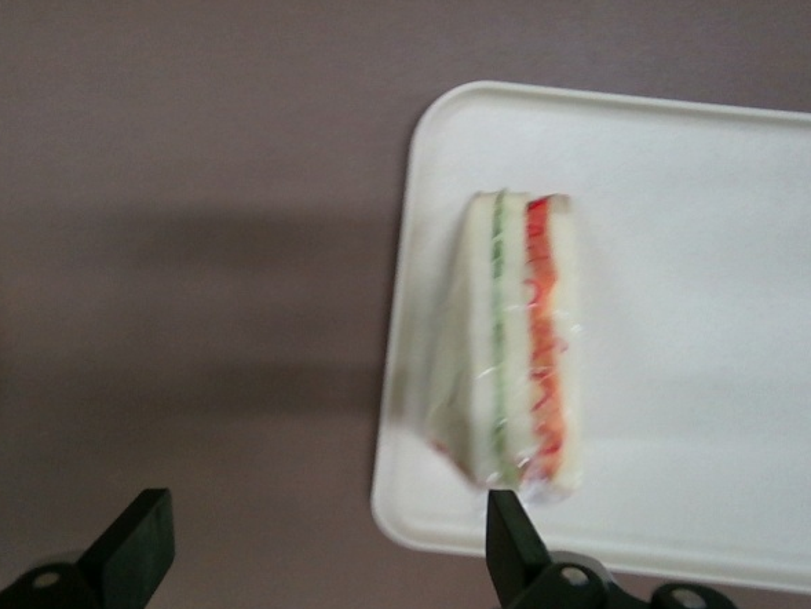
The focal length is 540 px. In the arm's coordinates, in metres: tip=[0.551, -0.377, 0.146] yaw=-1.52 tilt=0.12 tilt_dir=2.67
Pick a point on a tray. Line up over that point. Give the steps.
Tray: at (701, 335)
Spot straight below the gripper: (366, 349)
Error right in the image ≈ 0.186 m
Error up in the image ≈ 0.009 m
Image right, in the arm's axes = (cos(yaw), sin(yaw)) = (cos(-1.52), sin(-1.52)) = (0.051, -0.999)
Image up, in the arm's axes = (-sin(yaw), cos(yaw)) = (0.999, 0.051)
Move = error right × image right + error up × image up = 0.186 × (0.051, -0.999) + 0.009 × (0.999, 0.051) = (0.018, -0.185) m
New position = tip + move = (0.551, -0.377) + (0.018, -0.185) = (0.569, -0.562) m
Length of the move = √(0.018² + (-0.185)²) = 0.186 m
Lined up to begin with (within 0.02 m)? 0.186 ≥ 0.02, so no
